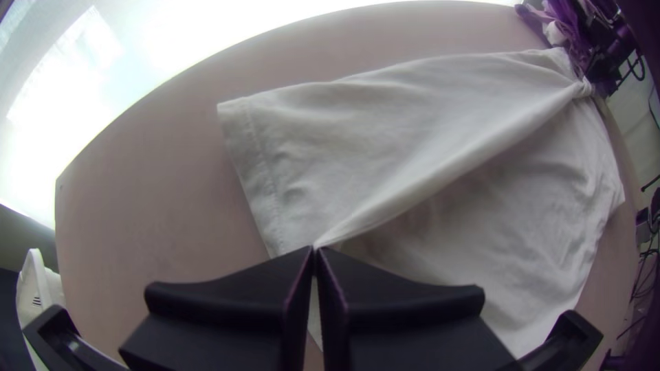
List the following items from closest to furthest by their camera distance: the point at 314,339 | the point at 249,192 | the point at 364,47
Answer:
the point at 314,339, the point at 249,192, the point at 364,47

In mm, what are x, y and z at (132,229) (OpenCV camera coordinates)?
(-154, 34, 157)

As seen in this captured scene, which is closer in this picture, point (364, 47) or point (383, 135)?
point (383, 135)

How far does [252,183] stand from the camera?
0.157 m

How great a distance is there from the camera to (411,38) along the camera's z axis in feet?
0.710

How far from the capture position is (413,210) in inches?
5.88

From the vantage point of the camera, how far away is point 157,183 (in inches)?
6.68

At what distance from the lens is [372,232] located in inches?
5.79

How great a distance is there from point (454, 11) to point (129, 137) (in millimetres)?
488

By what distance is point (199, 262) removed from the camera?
0.485 ft

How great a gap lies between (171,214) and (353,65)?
0.205m

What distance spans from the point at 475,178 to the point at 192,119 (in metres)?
0.246

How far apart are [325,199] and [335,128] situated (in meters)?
0.051

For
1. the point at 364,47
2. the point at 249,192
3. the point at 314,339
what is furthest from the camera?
the point at 364,47

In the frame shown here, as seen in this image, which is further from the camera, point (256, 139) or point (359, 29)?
point (359, 29)

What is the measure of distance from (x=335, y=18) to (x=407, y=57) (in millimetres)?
103

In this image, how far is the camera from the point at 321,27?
224 mm

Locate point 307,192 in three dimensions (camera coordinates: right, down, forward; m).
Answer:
(-0.004, 0.001, 0.150)

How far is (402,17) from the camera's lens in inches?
9.17

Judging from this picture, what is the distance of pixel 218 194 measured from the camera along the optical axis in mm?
164

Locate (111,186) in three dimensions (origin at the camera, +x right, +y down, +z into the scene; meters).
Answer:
(-0.201, -0.004, 0.172)

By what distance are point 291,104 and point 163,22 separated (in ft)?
0.896

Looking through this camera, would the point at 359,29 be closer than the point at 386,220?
No
